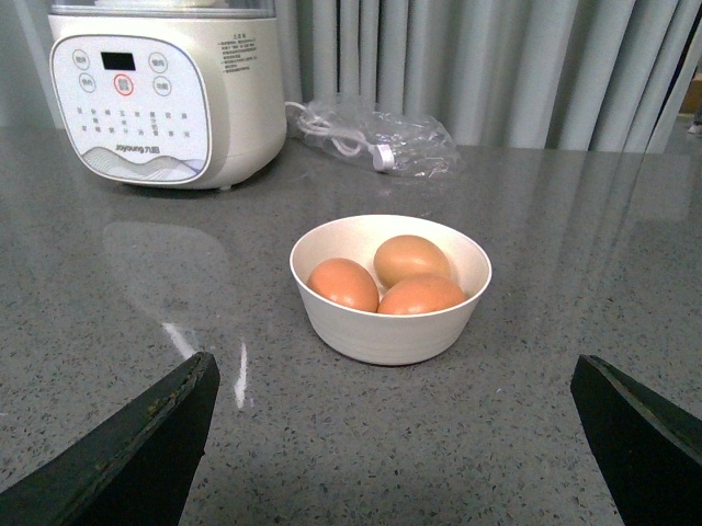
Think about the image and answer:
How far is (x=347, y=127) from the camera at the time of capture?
0.590 m

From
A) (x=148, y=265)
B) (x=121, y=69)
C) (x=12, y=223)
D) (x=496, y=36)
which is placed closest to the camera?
(x=148, y=265)

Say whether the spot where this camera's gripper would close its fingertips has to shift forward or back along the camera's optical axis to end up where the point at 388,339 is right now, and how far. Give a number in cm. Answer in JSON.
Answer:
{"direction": "forward", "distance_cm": 12.6}

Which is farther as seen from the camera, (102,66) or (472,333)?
(102,66)

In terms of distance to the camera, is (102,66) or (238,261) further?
(102,66)

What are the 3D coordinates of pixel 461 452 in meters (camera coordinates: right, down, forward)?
(0.051, 0.085, 0.201)

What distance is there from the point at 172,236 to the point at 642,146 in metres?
0.663

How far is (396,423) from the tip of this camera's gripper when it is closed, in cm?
12.7

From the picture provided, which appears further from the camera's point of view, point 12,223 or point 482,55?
point 482,55

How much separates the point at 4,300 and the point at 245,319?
172 mm

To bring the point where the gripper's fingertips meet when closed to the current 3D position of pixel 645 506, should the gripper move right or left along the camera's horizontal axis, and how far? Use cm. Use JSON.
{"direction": "right", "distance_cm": 4.6}

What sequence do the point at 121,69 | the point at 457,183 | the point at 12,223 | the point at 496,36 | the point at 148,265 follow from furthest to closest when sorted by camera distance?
the point at 496,36 > the point at 457,183 > the point at 12,223 > the point at 121,69 > the point at 148,265

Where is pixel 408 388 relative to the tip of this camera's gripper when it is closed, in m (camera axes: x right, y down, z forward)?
(0.023, 0.042, 0.134)

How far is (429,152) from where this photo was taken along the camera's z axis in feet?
1.713

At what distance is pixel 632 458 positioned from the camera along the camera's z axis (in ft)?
0.268

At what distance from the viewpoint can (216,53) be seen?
382mm

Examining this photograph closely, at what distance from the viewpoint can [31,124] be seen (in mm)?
711

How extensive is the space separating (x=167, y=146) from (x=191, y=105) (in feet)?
0.157

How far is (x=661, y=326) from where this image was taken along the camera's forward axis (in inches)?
11.16

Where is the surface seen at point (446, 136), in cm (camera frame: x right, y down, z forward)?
(11.7, -16.3, 53.7)

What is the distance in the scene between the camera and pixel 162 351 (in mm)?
257

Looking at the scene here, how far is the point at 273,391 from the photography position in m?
0.231

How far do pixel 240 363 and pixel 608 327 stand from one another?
23.3 centimetres

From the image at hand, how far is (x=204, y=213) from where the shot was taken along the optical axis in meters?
0.425

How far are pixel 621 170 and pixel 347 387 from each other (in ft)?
1.701

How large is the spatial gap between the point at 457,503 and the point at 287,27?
597 mm

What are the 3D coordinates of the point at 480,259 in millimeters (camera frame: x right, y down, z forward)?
(78, -6, 263)
